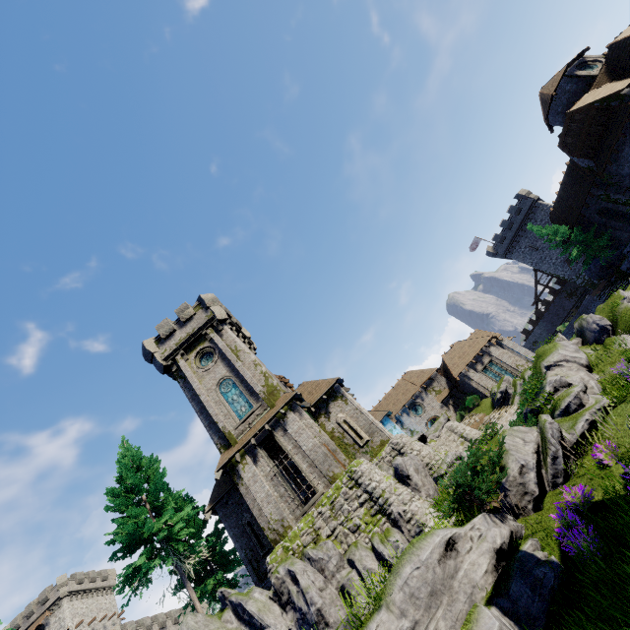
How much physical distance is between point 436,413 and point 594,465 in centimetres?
3062

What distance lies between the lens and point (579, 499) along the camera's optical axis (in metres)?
7.61

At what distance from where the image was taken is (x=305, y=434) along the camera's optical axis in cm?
1966

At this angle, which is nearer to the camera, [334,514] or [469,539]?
[469,539]

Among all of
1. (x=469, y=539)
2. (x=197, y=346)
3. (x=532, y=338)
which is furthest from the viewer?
(x=532, y=338)

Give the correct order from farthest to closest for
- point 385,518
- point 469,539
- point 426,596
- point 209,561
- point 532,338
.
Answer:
point 532,338, point 209,561, point 385,518, point 469,539, point 426,596

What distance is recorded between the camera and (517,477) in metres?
8.98

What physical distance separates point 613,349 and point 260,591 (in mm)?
21494

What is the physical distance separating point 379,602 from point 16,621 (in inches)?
3035

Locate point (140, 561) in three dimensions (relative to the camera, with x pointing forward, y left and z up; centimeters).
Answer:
(1639, 909, -1283)

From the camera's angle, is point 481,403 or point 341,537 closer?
point 341,537

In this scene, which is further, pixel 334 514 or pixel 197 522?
pixel 197 522

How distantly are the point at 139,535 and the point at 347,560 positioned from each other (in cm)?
1210

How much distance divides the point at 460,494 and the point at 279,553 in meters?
12.0

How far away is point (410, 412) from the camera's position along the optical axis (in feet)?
127

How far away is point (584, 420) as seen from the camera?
387 inches

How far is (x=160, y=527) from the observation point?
61.3 feet

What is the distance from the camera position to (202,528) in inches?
883

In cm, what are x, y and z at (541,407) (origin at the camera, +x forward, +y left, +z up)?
(1221, -880, -357)

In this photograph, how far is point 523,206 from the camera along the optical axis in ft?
175

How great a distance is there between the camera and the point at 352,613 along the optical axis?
6.62 meters

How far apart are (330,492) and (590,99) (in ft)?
118

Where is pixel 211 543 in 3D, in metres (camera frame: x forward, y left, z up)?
(20.06, 6.61, -14.58)
